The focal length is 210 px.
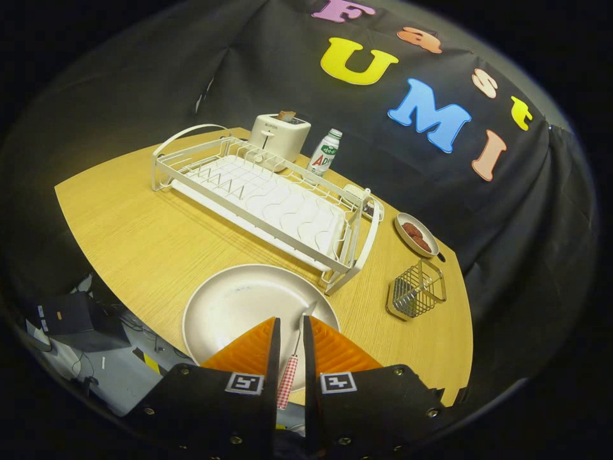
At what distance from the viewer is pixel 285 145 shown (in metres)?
0.477

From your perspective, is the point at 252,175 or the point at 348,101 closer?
the point at 252,175

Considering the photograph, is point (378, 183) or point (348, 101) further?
point (378, 183)

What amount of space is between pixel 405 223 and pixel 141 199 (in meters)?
0.707

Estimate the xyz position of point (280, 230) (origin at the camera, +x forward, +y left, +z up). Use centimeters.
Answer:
(26.8, 3.4, -0.1)

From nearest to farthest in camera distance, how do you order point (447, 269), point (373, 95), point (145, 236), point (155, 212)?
point (145, 236), point (155, 212), point (447, 269), point (373, 95)

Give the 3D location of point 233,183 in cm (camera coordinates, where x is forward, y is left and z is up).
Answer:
(40.6, 15.0, 11.2)

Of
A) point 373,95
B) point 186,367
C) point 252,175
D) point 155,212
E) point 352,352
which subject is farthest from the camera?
point 373,95

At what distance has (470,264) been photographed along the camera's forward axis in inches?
36.68

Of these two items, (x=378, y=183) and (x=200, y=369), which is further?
(x=378, y=183)

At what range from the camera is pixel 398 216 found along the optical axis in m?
0.645

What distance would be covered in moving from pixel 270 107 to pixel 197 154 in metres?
0.559

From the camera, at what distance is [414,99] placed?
64.4 cm

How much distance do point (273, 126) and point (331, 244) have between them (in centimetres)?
33.9

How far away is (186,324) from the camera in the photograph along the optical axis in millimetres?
163

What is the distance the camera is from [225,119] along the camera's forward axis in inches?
31.68

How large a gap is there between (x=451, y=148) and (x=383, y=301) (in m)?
0.865

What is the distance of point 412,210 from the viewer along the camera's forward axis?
92.9cm

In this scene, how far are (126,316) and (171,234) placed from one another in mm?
581

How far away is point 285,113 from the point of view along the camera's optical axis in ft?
1.597

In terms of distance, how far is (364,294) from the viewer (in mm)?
338

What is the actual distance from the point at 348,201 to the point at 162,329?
46.9 centimetres

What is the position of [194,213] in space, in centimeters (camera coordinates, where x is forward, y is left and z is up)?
(31.5, 18.7, 3.4)
